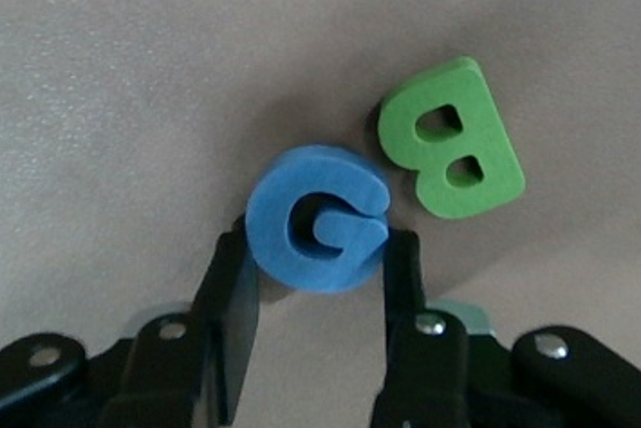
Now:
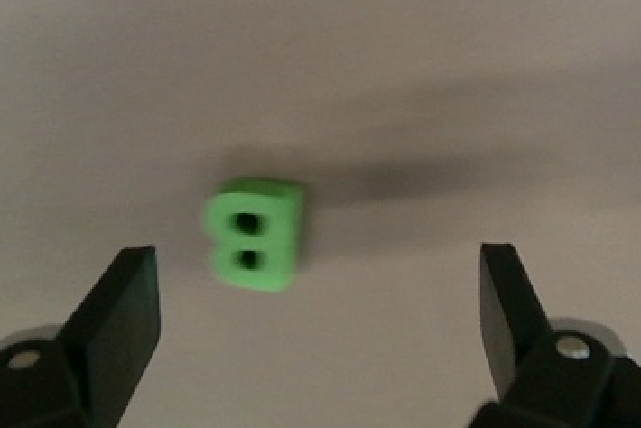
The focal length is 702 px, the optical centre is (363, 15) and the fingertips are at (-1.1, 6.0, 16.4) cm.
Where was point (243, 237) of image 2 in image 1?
[445, 142]
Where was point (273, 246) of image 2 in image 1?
[484, 139]
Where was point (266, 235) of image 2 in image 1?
[469, 129]
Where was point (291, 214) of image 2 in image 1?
[483, 87]
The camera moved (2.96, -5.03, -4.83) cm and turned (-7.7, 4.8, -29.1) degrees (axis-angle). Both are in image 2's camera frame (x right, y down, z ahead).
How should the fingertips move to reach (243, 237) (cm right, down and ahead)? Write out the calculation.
Same point in image 1: (445, 142)
Lens distortion: small
Without the rotation = (445, 142) rotated by (7.7, -4.8, 29.1) degrees = (340, 59)
Parallax in y = 59 - 237 = -178 px
Pixels from centre = 59 - 15 = 44 px
Depth = (focal length · move down - pixels from centre · move ahead) / parallax = (702 · (-5.03) - 44 · (-4.83)) / (-178) = (-3531.06 - (-212.52)) / (-178) = -3318.54 / (-178) = 18.6 cm
Right of the camera = (x - centre x) · depth / focal length = (243 - 363) · 18.6 / 702 = -3.2 cm
Down from the camera = (y - centre y) · depth / focal length = (237 - 15) · 18.6 / 702 = 5.9 cm
Offset = (right, down, depth) - fingertips = (-3.2, 5.9, 18.6) - (-1.1, 6.0, 16.4) = (-2.1, -0.1, 2.2) cm
Between the fingers? no
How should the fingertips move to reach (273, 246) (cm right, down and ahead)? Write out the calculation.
Same point in image 1: (484, 139)
Lens distortion: small
Without the rotation = (484, 139) rotated by (7.7, -4.8, 29.1) degrees = (375, 74)
Parallax in y = 74 - 246 = -172 px
Pixels from centre = 74 - 15 = 59 px
Depth = (focal length · move down - pixels from centre · move ahead) / parallax = (702 · (-5.03) - 59 · (-4.83)) / (-172) = (-3531.06 - (-284.97)) / (-172) = -3246.09 / (-172) = 18.9 cm
Right of the camera = (x - centre x) · depth / focal length = (273 - 363) · 18.9 / 702 = -2.4 cm
Down from the camera = (y - centre y) · depth / focal length = (246 - 15) · 18.9 / 702 = 6.2 cm
Offset = (right, down, depth) - fingertips = (-2.4, 6.2, 18.9) - (-1.1, 6.0, 16.4) = (-1.3, 0.2, 2.5) cm
Between the fingers? no
